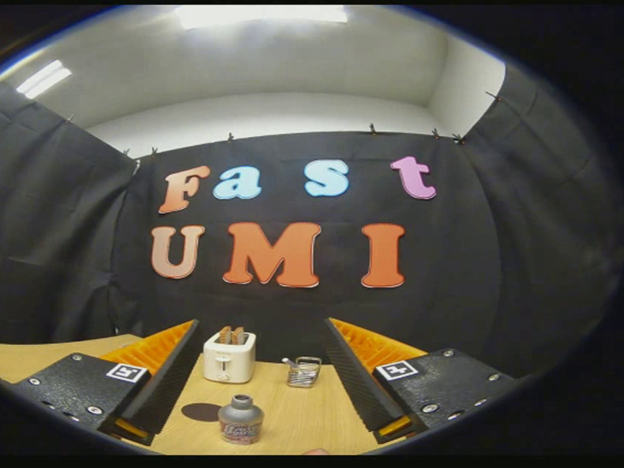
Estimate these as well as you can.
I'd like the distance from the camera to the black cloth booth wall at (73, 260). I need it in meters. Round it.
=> 0.68 meters
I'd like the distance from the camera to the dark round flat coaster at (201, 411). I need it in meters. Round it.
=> 0.37 meters
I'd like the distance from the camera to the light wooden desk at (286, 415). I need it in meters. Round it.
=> 0.43 meters
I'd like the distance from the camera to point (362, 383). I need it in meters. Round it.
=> 0.08 meters
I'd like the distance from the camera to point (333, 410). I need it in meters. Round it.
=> 0.47 meters
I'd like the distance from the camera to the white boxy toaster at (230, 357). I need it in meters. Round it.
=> 0.55 meters
